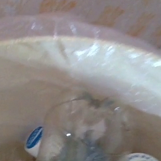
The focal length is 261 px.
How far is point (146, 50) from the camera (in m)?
0.134
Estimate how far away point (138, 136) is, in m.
0.194
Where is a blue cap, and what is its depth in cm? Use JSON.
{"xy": [34, 139], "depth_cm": 24.5}
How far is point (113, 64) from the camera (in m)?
0.144
